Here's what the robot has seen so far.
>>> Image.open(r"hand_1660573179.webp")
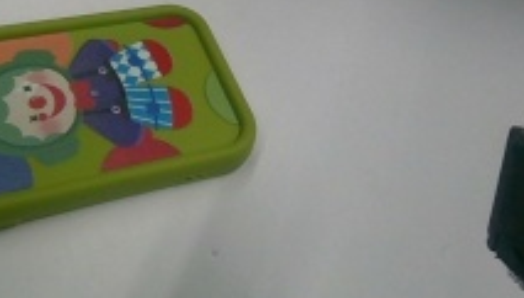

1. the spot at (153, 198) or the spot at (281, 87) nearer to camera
The spot at (153, 198) is nearer.
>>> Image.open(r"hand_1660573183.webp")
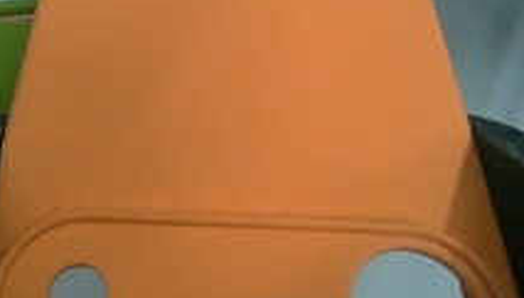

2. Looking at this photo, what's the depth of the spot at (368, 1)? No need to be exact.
Its depth is about 94 millimeters.
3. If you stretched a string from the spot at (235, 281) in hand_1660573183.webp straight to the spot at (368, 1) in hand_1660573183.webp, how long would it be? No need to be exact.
Close to 54 millimeters.
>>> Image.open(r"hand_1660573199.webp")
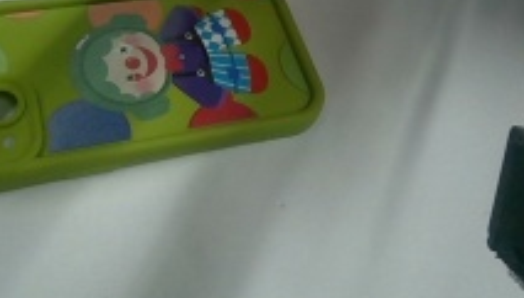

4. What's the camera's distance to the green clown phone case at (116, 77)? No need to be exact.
The green clown phone case at (116, 77) sits about 198 millimeters away.
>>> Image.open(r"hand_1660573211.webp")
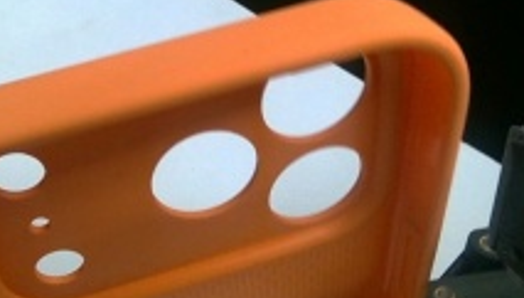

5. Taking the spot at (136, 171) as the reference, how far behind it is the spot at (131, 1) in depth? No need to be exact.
Around 342 millimeters deeper.
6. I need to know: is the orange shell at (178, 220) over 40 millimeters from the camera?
yes
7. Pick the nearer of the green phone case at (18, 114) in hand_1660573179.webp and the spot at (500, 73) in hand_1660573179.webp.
The green phone case at (18, 114) in hand_1660573179.webp.
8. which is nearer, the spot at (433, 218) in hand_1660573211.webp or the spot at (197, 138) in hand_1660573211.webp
The spot at (433, 218) in hand_1660573211.webp is in front.
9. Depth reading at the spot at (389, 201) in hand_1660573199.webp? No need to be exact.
Roughly 221 millimeters.
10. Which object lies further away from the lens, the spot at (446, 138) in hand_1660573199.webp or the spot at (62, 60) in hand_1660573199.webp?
The spot at (446, 138) in hand_1660573199.webp is farther.
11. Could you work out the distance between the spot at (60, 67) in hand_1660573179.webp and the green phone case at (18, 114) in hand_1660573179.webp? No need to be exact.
Straight line: 25 millimeters.
